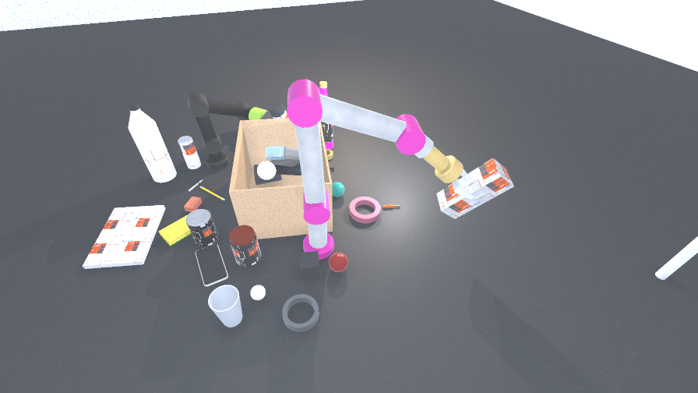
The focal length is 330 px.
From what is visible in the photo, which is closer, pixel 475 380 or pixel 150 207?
pixel 475 380

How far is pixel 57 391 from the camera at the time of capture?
0.769 meters

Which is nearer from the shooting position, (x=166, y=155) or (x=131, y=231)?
(x=131, y=231)

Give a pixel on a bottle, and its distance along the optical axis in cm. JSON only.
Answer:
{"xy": [150, 145], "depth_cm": 119.4}

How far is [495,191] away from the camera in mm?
941

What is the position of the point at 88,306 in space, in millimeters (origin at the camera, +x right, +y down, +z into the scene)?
(-727, 305, 924)

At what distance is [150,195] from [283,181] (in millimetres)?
495

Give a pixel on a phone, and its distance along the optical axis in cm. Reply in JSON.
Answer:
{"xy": [211, 265], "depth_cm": 102.3}

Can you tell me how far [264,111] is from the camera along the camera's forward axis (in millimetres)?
1451

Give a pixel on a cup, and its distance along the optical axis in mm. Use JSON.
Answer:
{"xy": [225, 301], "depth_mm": 895}

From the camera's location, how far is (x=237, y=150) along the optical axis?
1.107 meters

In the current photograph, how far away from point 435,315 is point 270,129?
2.878 ft

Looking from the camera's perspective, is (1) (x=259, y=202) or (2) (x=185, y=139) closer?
(1) (x=259, y=202)

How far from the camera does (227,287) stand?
2.840ft

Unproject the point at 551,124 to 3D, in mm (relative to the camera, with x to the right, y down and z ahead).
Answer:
(1048, -374, 1719)

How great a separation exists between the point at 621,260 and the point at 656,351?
0.992 ft

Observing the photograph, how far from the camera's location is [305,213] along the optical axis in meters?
0.916

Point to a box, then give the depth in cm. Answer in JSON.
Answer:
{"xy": [275, 153], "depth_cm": 125.1}

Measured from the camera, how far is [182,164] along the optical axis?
4.575 ft

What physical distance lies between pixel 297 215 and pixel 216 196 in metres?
0.389

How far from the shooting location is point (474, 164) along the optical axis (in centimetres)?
144.7
